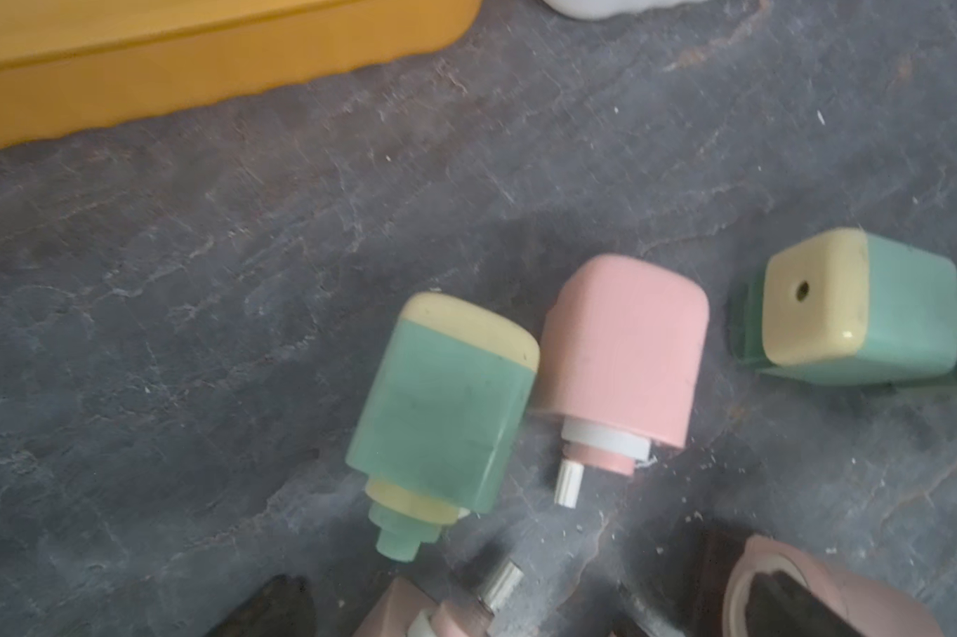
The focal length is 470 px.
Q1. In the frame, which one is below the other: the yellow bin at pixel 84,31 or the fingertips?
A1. The fingertips

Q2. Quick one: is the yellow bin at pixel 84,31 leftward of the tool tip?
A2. Yep

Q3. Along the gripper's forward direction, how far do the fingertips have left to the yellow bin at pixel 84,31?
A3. ~13.0 cm

